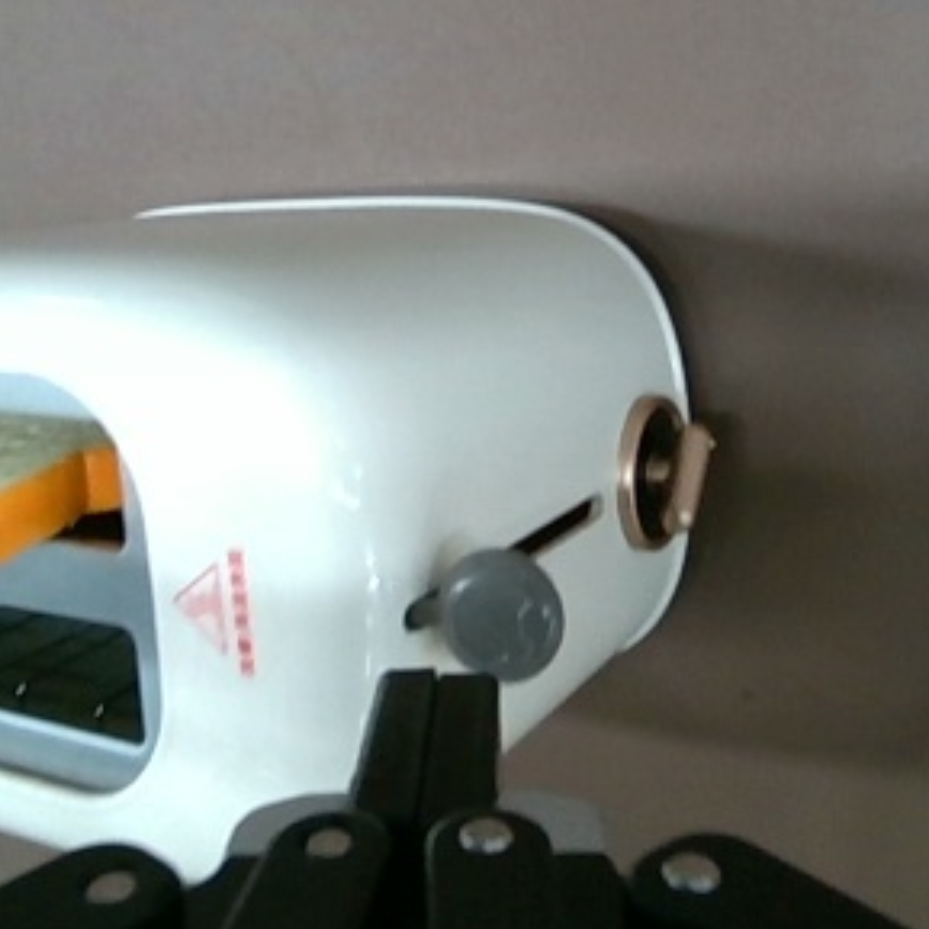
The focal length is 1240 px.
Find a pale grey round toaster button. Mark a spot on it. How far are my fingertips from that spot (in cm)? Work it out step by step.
Where the fingertips would meet: at (450, 724), depth ≈ 15.5 cm
Pale grey round toaster button: at (503, 609), depth ≈ 21.6 cm
Forward = object depth − fingertip depth = 21.6 − 15.5 = 6.1 cm
Right of the fingertips ≈ 0.5 cm
Down from the fingertips ≈ 0.1 cm
Straight-line distance = √(forward² + right² + down²) = √(6.1² + 0.5² + 0.1²) = 6.1 cm
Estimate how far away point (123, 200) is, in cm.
44.4
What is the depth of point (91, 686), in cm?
28.1
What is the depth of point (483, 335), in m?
0.263
